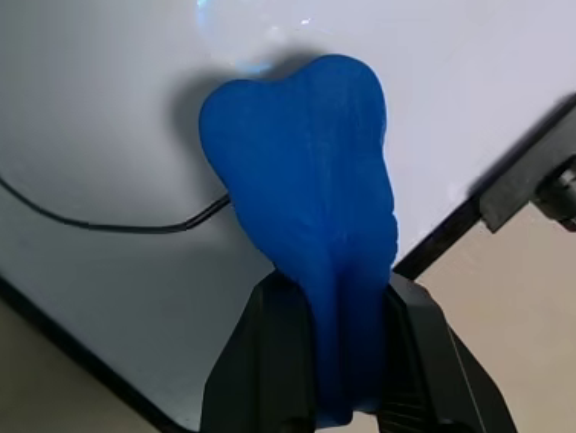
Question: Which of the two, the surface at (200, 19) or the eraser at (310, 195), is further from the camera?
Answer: surface at (200, 19)

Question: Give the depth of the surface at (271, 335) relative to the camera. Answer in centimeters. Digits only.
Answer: 9.5

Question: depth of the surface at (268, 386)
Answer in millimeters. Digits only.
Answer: 85

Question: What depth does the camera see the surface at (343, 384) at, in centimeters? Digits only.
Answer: 10.9

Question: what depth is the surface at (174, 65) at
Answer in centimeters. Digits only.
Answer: 13.6

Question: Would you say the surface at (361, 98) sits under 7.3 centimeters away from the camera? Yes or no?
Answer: No

